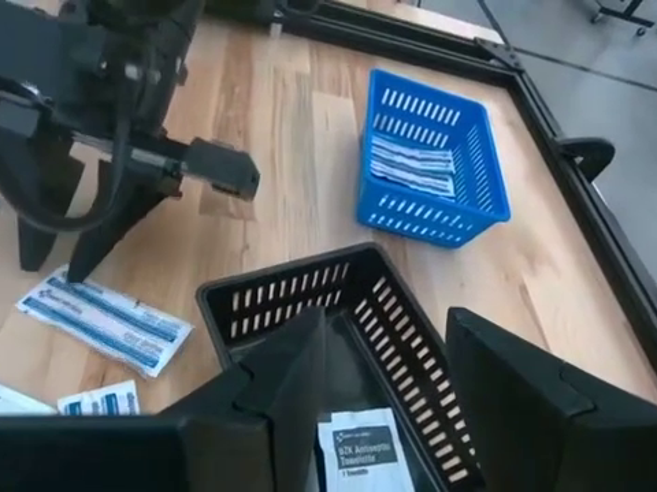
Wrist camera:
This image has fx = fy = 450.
Report the depth value at the black basket at column 405, row 347. Answer in centimetres. Tell me briefly.
=> Estimated at 25.5 centimeters.
Need to know how much deeper point column 643, row 56 is than point column 612, row 250. Answer in centimetres. Tell me briefly.
=> 345.2 centimeters more distance.
How far from the camera would you say the square packet at column 364, row 451 is? Answer in centimetres. Tell me briefly.
=> Approximately 23.6 centimeters.
Next, the distance between the square packet at column 364, row 451 and the black basket at column 405, row 347. Answer in centimetres. Tell me briefly.
=> I'd say 6.0 centimeters.
the camera and point column 294, row 470 more than 4 centimeters apart?
=> yes
Depth of point column 357, row 269 from the viewer? Answer in centimetres. Tell me briefly.
=> Close to 26.5 centimeters.
How far back from the lens is point column 546, row 234? Answer in centimetres. Tell me briefly.
=> It's about 41.1 centimeters away.
How far back from the lens is point column 326, row 164? Answer in centimetres. Tell me briefly.
=> It's about 38.5 centimeters away.
